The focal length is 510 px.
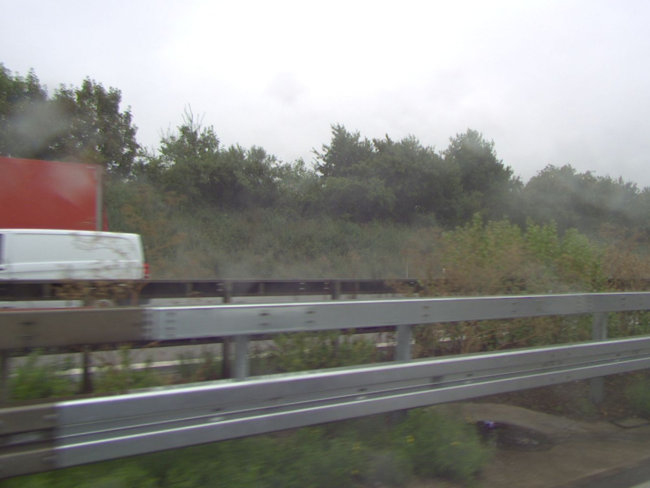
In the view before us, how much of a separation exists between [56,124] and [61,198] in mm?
16121

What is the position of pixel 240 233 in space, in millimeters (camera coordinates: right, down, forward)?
(-4732, -565, 28443)

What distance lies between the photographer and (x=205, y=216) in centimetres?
2919

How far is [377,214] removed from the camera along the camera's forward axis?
3789 centimetres

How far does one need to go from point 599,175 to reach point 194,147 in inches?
1658

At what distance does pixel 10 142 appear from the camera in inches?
1039

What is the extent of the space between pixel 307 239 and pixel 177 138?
11.5 m

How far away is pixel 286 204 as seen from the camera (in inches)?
1269

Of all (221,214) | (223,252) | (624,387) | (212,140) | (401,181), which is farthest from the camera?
(401,181)

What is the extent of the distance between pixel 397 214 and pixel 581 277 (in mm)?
32964

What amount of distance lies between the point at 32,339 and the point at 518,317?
542 cm

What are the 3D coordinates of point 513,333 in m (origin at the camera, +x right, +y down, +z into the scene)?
(2.38, 1.09, 6.38)

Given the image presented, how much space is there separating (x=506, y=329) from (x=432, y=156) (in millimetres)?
33159

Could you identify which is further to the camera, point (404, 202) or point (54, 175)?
point (404, 202)

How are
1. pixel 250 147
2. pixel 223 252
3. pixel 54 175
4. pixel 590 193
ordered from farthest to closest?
1. pixel 590 193
2. pixel 250 147
3. pixel 54 175
4. pixel 223 252

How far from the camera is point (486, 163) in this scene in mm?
44240

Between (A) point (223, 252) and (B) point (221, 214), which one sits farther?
(B) point (221, 214)

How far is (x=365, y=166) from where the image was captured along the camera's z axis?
37.3m

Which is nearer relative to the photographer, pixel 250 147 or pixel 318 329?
pixel 318 329

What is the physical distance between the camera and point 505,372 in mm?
4044

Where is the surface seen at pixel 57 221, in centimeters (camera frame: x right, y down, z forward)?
(-722, -60, 1359)

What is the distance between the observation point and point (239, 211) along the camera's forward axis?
3049 cm

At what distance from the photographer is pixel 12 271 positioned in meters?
9.93
